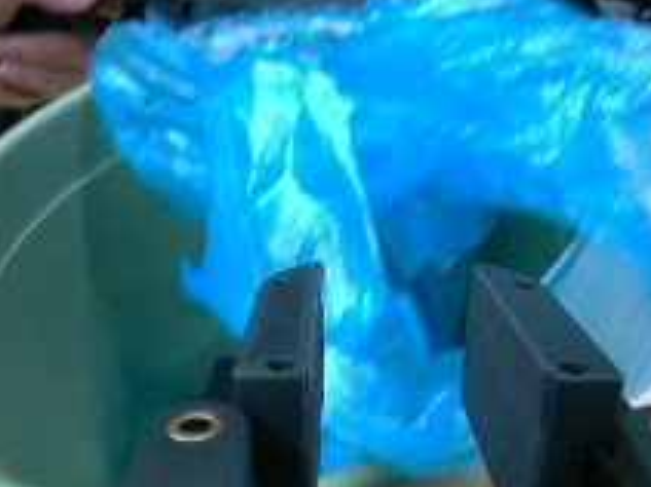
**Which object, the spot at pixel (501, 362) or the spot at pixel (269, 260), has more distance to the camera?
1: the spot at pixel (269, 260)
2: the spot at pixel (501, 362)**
1

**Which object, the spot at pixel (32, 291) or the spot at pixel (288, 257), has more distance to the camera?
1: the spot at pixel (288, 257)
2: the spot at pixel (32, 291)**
2

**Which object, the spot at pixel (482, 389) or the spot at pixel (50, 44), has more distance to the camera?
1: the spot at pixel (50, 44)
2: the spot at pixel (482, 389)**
1

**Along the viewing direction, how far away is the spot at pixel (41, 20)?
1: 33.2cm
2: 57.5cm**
1

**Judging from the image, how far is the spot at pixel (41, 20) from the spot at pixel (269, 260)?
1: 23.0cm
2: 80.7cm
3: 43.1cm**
1

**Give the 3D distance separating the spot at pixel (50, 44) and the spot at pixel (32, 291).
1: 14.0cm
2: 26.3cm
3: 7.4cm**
1

